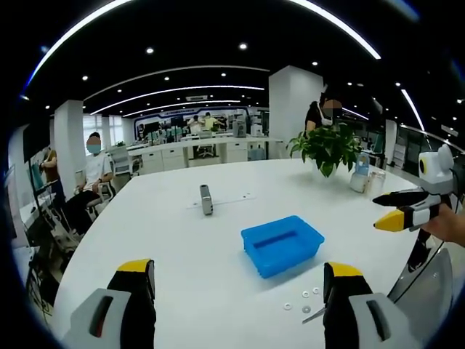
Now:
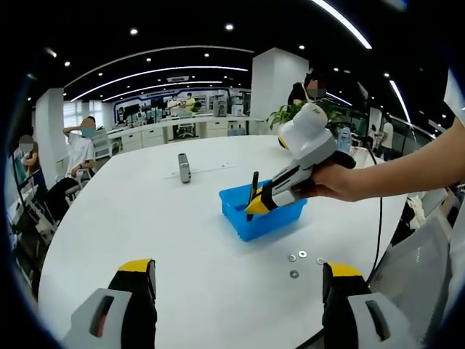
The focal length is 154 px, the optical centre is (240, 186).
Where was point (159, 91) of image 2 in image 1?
[179, 109]
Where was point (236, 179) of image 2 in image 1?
[257, 211]
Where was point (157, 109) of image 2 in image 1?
[177, 127]
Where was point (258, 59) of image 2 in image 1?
[274, 78]
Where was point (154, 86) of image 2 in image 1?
[173, 105]
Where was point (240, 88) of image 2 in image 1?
[258, 107]
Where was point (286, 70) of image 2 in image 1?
[302, 87]
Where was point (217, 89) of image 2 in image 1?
[236, 108]
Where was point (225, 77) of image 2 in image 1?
[243, 96]
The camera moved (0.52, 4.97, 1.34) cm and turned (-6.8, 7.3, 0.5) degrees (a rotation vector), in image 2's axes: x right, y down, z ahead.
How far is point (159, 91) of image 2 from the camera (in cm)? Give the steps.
In image 1: (179, 109)
Lens distortion: too large to triangulate
Estimated depth ≈ 401.2 cm
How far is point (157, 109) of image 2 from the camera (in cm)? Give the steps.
In image 1: (177, 127)
Lens distortion: too large to triangulate
Estimated depth ≈ 370.9 cm
